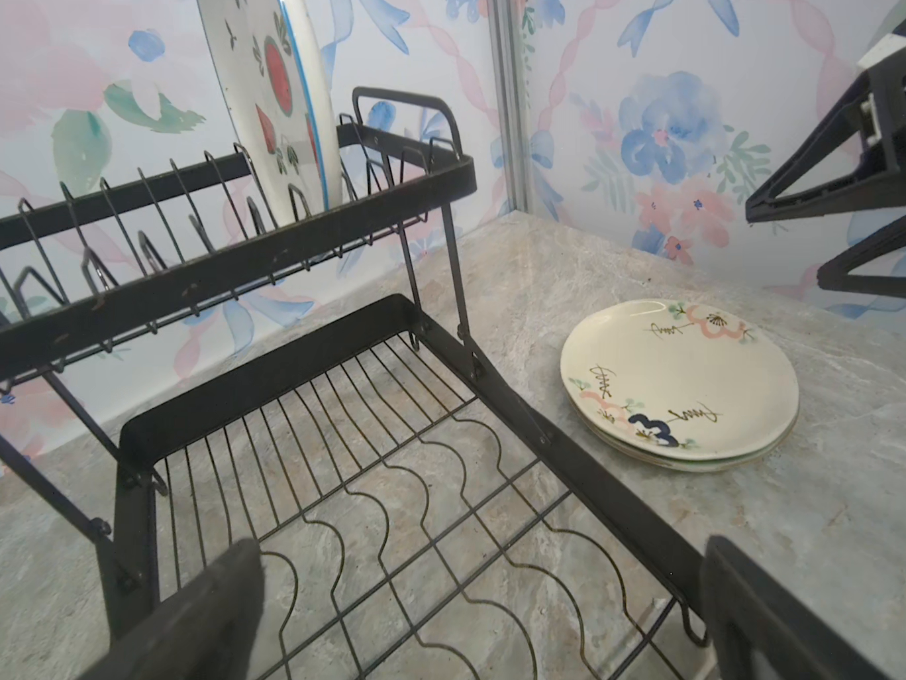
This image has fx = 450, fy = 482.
distance left right from fingers to the floral plate near (x=679, y=380), in millimeters? Use a full sentence.
The TCP must translate sideways to align with the floral plate near (x=679, y=380), by 190 millimeters right.
Looking down the gripper's axis, how far ahead of the tips is the floral plate near (x=679, y=380), in millimeters? Use a full sentence.
Counting only the direction the gripper points, the floral plate near (x=679, y=380) is ahead of the jaw tips by 281 millimeters.
